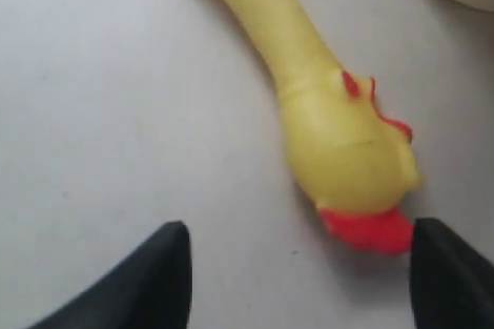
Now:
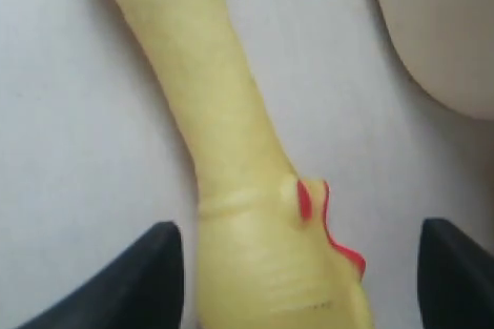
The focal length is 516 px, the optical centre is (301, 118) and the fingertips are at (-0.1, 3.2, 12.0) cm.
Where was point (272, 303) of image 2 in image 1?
[330, 142]
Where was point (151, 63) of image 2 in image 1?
[234, 12]
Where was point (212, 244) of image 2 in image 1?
[288, 115]
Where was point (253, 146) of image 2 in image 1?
[306, 51]
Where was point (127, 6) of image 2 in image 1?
out of view
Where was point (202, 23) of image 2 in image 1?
out of view
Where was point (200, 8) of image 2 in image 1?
out of view
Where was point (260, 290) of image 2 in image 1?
[321, 136]
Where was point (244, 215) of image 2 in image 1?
[306, 95]
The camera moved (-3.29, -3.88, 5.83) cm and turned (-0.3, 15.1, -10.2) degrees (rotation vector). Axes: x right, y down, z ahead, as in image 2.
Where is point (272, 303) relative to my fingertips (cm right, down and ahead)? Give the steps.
Same point in image 1: (330, 142)
Lens distortion: small
Without the rotation = (330, 142) rotated by (0.3, -15.1, 10.2) degrees = (189, 132)
Parallax in y = 132 - 303 = -171 px
Pixels from centre = 132 - 118 = 14 px
Depth = (focal length × move down - pixels from centre × move ahead) / parallax = (516 × (-3.88) - 14 × 5.83) / (-171) = (-2002.08 - 81.62) / (-171) = -2083.7 / (-171) = 12.2 cm
Right of the camera = (x - centre x) × depth / focal length = (272 - 301) × 12.2 / 516 = -0.7 cm
Down from the camera = (y - centre y) × depth / focal length = (303 - 118) × 12.2 / 516 = 4.4 cm
From the fingertips = (right, down, depth) - fingertips = (-0.7, 4.4, 12.2) - (-0.1, 3.2, 12.0) = (-0.6, 1.2, 0.2) cm
Between the fingers? maybe
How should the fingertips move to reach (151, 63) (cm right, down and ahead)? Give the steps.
Same point in image 1: (234, 12)
Lens distortion: small
Without the rotation = (234, 12) rotated by (0.3, -15.1, 10.2) degrees = (110, -22)
Parallax in y = -22 - 63 = -85 px
Pixels from centre = -22 - 118 = -140 px
Depth = (focal length × move down - pixels from centre × move ahead) / parallax = (516 × (-3.88) - (-140) × 5.83) / (-85) = (-2002.08 - (-816.2)) / (-85) = -1185.88 / (-85) = 14.0 cm
Right of the camera = (x - centre x) × depth / focal length = (151 - 301) × 14.0 / 516 = -4.1 cm
Down from the camera = (y - centre y) × depth / focal length = (63 - 118) × 14.0 / 516 = -1.5 cm
From the fingertips = (right, down, depth) - fingertips = (-4.1, -1.5, 14.0) - (-0.1, 3.2, 12.0) = (-4.0, -4.7, 2.0) cm
Between the fingers? no
